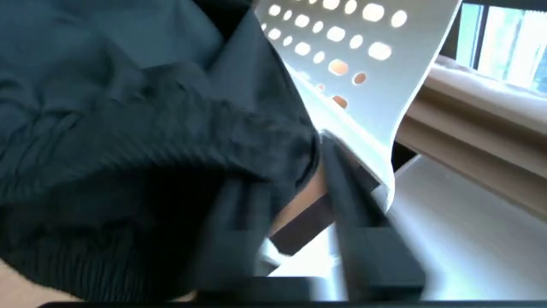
Query: From this vantage point, how far off is the surface at [310, 245]? Tell me briefly.
Result: The camera is separated from the surface at [310, 245] by 78.4cm.
Query: Work out how far the surface at [302, 32] is from the camera's viewpoint. Answer in a sentence.
Result: The surface at [302, 32] has a depth from the camera of 36.4cm.
Query: distance the surface at [453, 192] and the surface at [492, 151]
Answer in a sentence.
Result: The distance separating the surface at [453, 192] and the surface at [492, 151] is roughly 18.8cm.
Query: Depth-wise, the surface at [492, 151] or the surface at [327, 36]: which comes first? Answer in a sentence.
Result: Checking the surface at [492, 151] against the surface at [327, 36], the one with less depth is the surface at [327, 36].
Query: How far is it from the surface at [302, 32] over to the surface at [327, 36]? Answer in a sentence.
Result: From the surface at [302, 32] to the surface at [327, 36] it is 3.9cm.
Query: Need depth of the surface at [508, 216] from the camera. Answer in a sentence.
Result: The surface at [508, 216] has a depth from the camera of 65.3cm.
